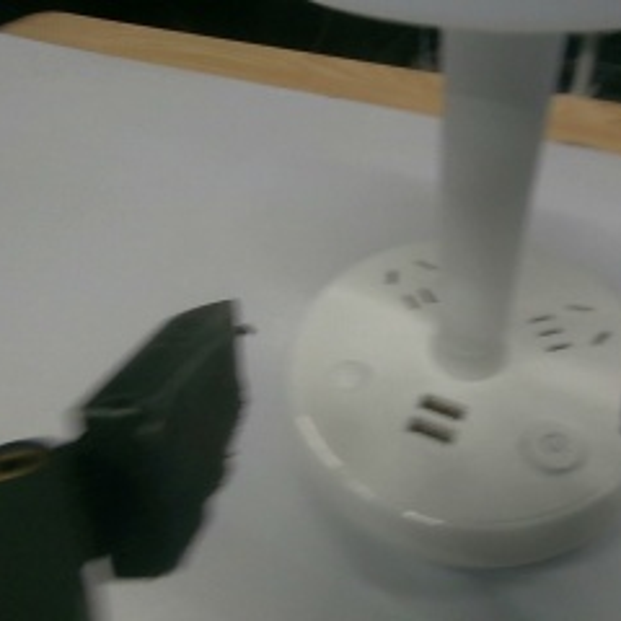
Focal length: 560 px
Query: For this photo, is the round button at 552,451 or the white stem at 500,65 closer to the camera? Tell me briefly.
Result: The white stem is nearer the lens.
